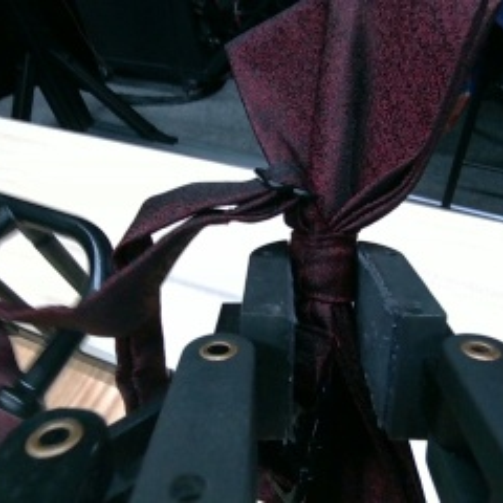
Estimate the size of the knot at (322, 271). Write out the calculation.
Actual size ≈ 1.4 cm
Endpoints: (322, 235), (322, 300)
Size in pixels = 300 - 235 = 65 px
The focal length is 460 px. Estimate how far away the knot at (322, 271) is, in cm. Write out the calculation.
Depth = focal length · actual size / size in pixels = 460 · 1.4 / 65 = 9.9 cm
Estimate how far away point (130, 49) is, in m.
1.542
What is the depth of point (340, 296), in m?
0.096
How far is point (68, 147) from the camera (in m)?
0.482
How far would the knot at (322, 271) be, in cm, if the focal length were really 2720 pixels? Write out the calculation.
Depth = focal length · actual size / size in pixels = 2720 · 1.4 / 65 = 58.6 cm
